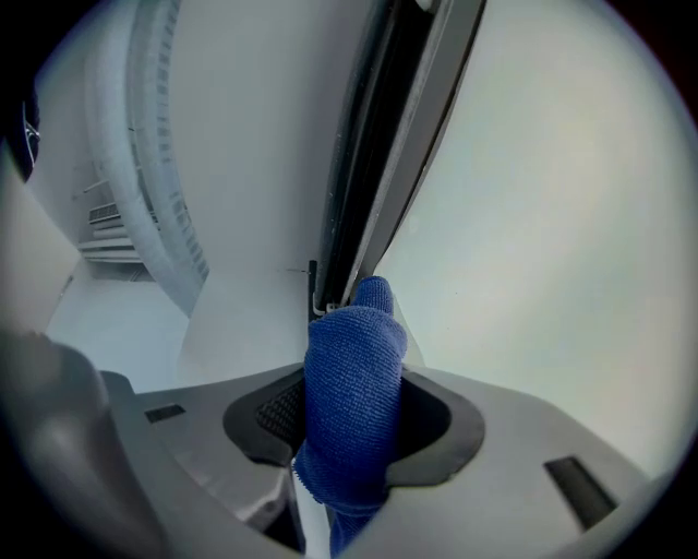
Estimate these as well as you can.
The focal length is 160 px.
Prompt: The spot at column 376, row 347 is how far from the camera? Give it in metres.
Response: 0.077

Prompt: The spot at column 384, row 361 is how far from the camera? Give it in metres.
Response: 0.076

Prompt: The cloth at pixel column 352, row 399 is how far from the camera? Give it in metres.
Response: 0.069

